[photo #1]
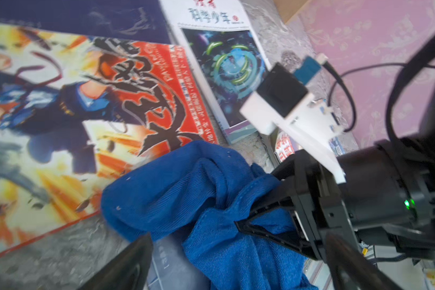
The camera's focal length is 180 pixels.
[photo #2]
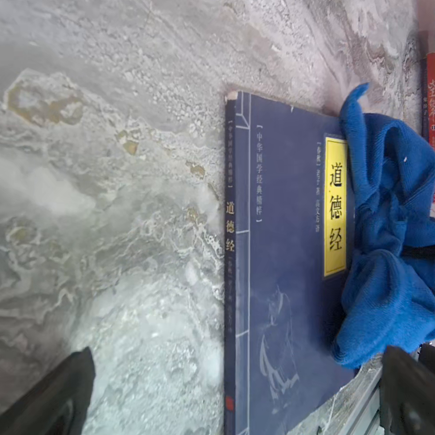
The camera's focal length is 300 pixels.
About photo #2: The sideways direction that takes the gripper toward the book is right.
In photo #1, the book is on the left.
